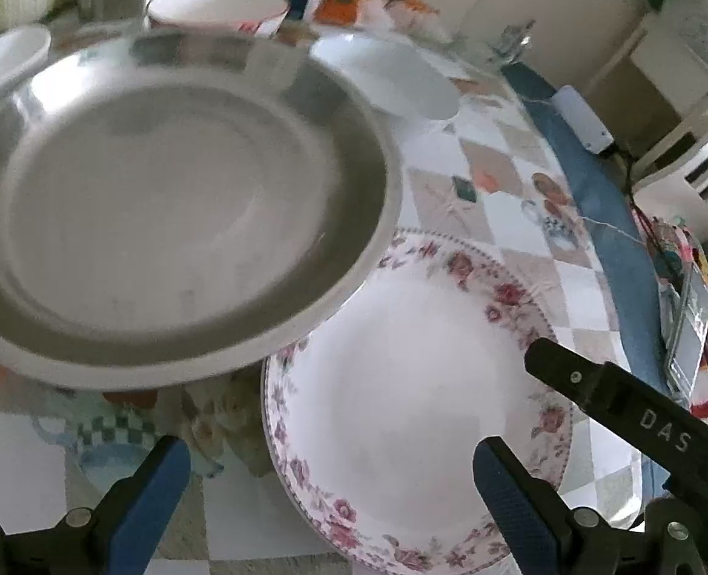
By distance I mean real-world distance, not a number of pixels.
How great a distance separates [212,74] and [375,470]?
0.836 ft

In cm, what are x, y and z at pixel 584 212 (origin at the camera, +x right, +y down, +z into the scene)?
(25.8, -9.2, 35.5)

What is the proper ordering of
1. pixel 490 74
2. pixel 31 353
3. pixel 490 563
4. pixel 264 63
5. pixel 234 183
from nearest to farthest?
pixel 31 353, pixel 490 563, pixel 234 183, pixel 264 63, pixel 490 74

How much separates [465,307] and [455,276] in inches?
0.78

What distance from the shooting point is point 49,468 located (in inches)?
4.28

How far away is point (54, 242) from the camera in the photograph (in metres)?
0.134

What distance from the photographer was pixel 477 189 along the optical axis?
290 millimetres

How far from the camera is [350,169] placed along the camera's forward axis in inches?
7.60

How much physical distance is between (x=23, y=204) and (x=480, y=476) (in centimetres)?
23.7

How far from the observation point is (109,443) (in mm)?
126

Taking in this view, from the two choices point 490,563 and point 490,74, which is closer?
point 490,563

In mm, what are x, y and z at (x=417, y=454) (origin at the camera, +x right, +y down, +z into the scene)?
(33, 83, 171)

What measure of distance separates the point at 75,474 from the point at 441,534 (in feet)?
0.582

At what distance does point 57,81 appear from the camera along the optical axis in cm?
14.3

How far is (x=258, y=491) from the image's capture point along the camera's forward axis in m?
0.142

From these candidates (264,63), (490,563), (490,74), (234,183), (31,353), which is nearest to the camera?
(31,353)

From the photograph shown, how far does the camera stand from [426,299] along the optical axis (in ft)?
0.695

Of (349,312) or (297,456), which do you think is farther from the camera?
(349,312)

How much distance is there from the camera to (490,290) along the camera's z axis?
218mm

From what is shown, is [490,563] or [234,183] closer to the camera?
[490,563]

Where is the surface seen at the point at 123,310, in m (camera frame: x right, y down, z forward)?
(-0.097, 0.007, 0.135)

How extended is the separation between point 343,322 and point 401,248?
0.174ft

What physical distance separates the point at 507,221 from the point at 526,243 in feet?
0.078
